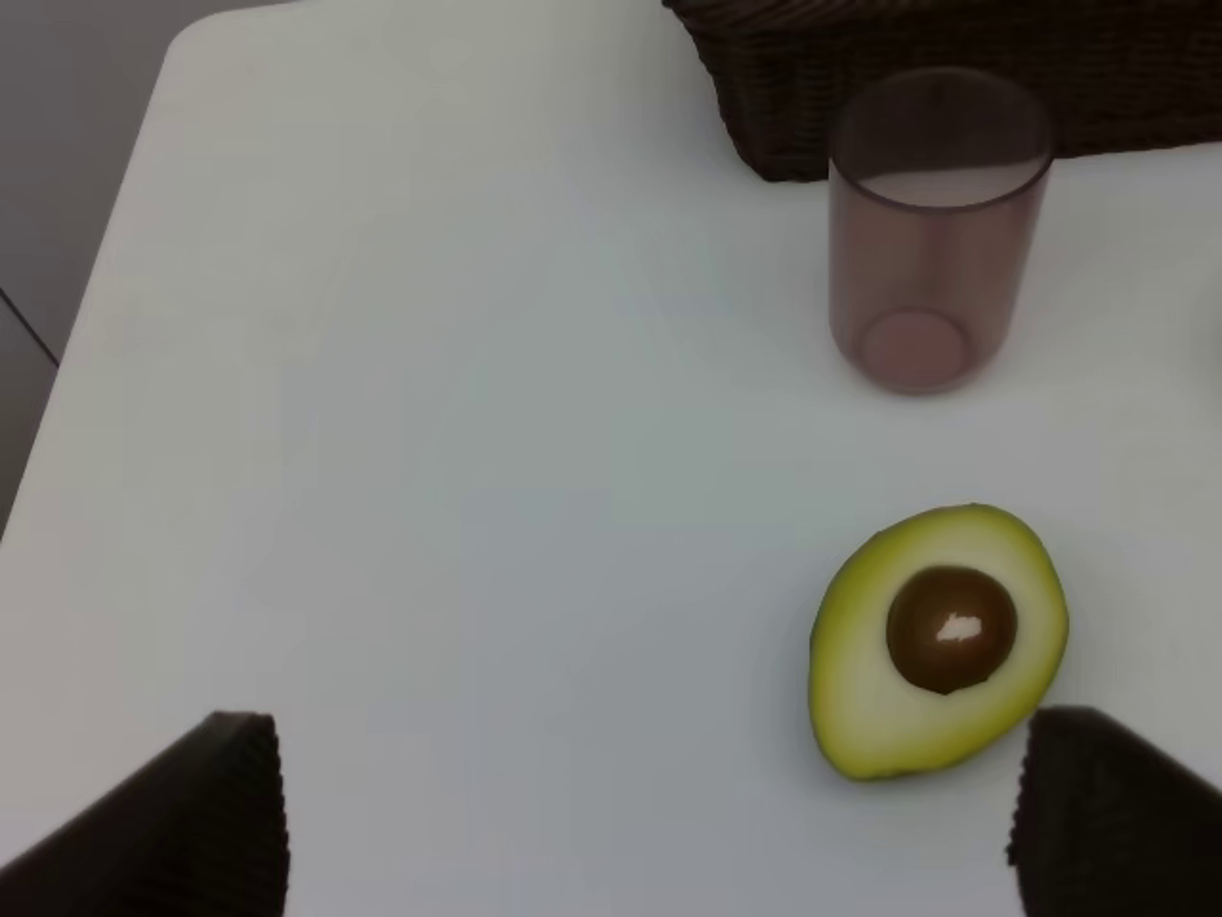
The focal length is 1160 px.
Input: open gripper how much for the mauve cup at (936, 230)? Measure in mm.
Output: 57 millimetres
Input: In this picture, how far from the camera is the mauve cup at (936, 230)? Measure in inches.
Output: 12.5 inches
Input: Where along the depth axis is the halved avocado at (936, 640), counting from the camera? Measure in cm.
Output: 29.0 centimetres
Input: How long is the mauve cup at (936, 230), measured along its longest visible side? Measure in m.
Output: 0.102 metres
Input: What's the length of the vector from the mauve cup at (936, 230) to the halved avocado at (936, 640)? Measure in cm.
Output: 11.1 centimetres
